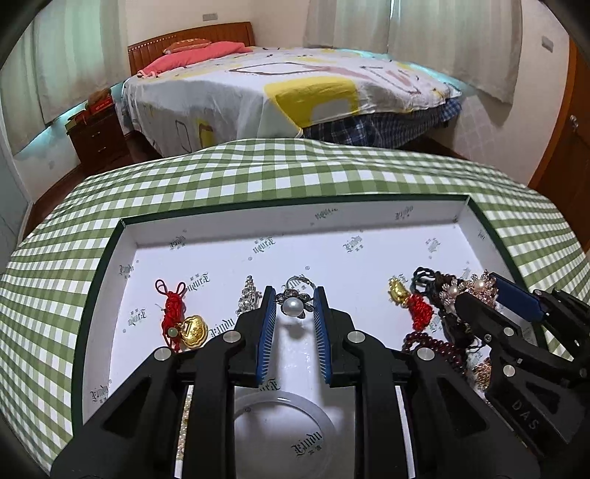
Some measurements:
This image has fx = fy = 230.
The camera is separated from point (x=470, y=181) by 0.242 m.
The camera is separated from point (x=146, y=176) by 0.246 m.
The camera is separated from point (x=116, y=120) by 1.176 m.
The camera is separated from point (x=328, y=178) by 0.221 m.
The camera is separated from point (x=409, y=135) by 0.724 m.
The camera is separated from point (x=163, y=124) by 0.682 m.
From the viewpoint of this photo, point (x=247, y=395) is 0.107 m away.
